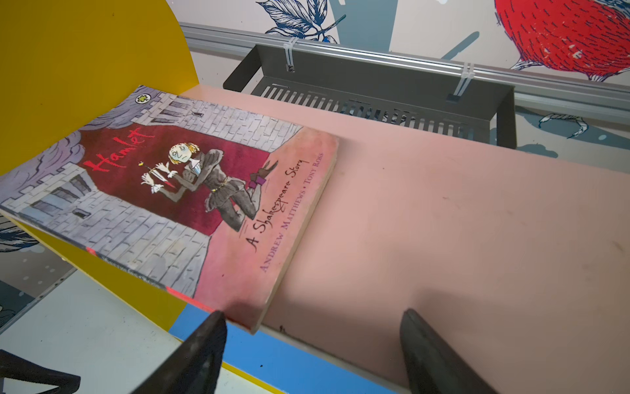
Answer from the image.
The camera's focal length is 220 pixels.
* **viewer distance to the point at [398, 143] (centimeters):** 19.5
* **viewer distance to the point at [233, 125] (centimeters):** 17.6
* **closer: the point at [150, 267] or the point at [95, 372]:** point at [150, 267]
* **closer one (the point at [222, 54], the point at [207, 294]):** point at [207, 294]
* **direct distance the point at [95, 372]–the point at [150, 267] (centimeters):** 51.8
